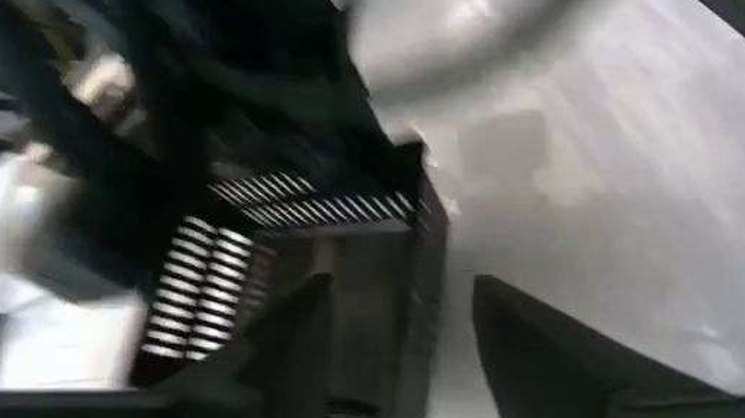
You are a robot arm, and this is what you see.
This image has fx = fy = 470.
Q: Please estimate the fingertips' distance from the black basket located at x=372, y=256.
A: It's 0.167 m.
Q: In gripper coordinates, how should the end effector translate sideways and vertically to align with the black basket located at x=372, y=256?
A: Go 0.004 m to the left and 0.063 m down.
